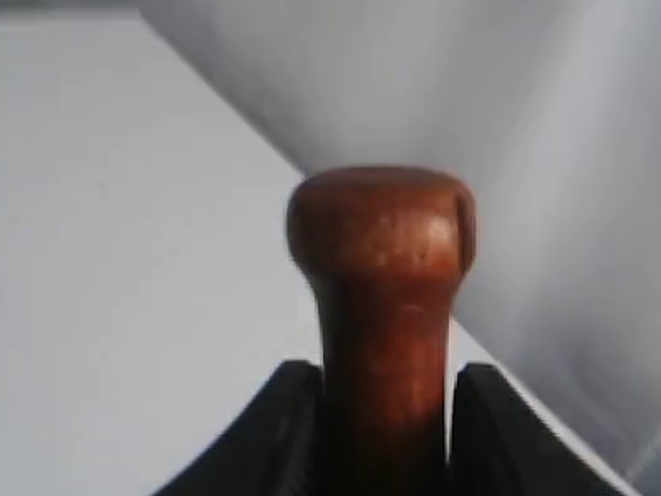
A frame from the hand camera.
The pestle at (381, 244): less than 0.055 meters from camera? No.
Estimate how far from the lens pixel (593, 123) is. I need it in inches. 25.7 inches.
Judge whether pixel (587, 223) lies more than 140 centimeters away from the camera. No.
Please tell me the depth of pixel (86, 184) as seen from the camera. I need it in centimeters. 73.9 centimeters.
